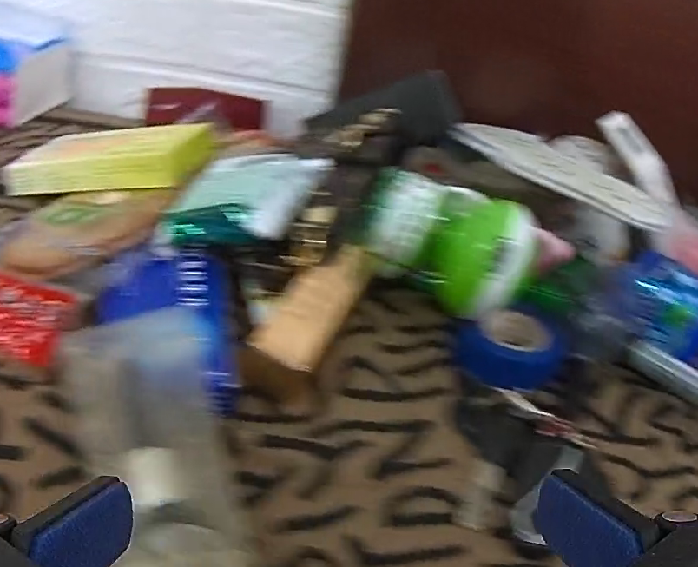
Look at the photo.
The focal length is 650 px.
<question>What's the z-distance of the spot at pixel (x=679, y=469) from the camera? Answer in cm.</question>
<answer>I'd say 28.3 cm.</answer>
<question>Where along the depth axis is the spot at pixel (x=257, y=371), counting from the camera? Answer in cm.</question>
<answer>Close to 27.7 cm.</answer>
<question>Would you say the spot at pixel (x=234, y=124) is behind the spot at pixel (x=42, y=236), depth-wise, from the camera's view?</question>
<answer>Yes</answer>
<question>I need to know: is the spot at pixel (x=565, y=390) over 20 cm from the camera?</question>
<answer>Yes</answer>
<question>Can you tell me whether the spot at pixel (x=176, y=161) or the spot at pixel (x=12, y=59) is closer to the camera?</question>
<answer>The spot at pixel (x=176, y=161) is in front.</answer>
